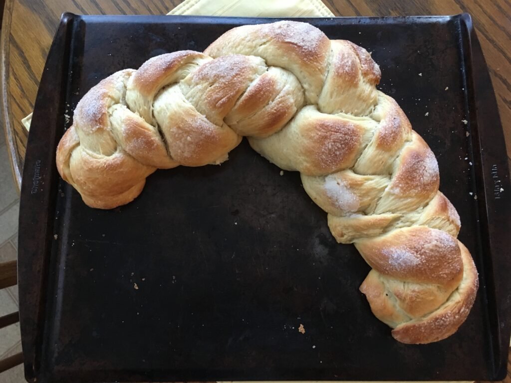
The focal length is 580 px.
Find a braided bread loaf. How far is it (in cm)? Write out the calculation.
Position in the image: (299, 135)
Edges: (115, 73), (476, 273)
Apparent size = sqrt((476 - 115)^2 + (273 - 73)^2) = 413 px
True size ≈ 35.0 cm
Depth = focal length * true size / apparent size = 580 * 35.0 / 413 = 49.2 cm
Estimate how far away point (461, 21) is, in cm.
57.6
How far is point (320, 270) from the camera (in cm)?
53.6
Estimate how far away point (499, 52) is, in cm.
58.8
